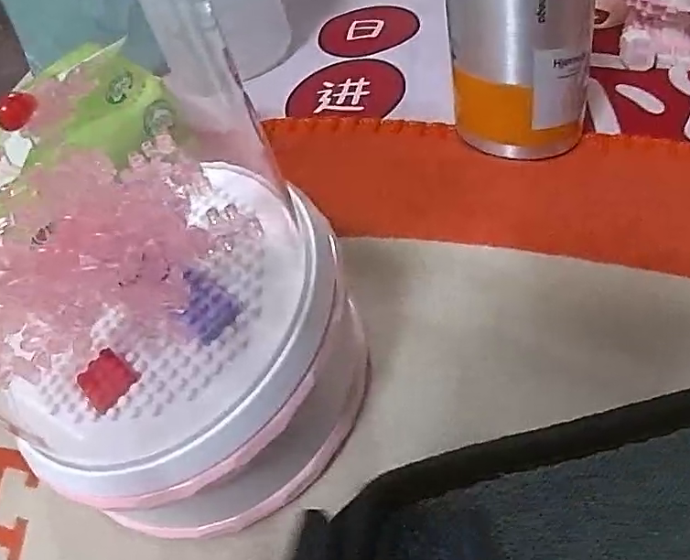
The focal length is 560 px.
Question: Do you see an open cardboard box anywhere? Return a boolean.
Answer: false

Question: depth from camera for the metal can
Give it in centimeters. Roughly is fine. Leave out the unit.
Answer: 16

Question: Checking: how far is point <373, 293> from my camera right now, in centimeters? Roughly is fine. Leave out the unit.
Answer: 18

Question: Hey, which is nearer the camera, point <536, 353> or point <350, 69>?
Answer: point <536, 353>

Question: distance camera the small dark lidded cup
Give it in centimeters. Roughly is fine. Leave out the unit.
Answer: not in this picture

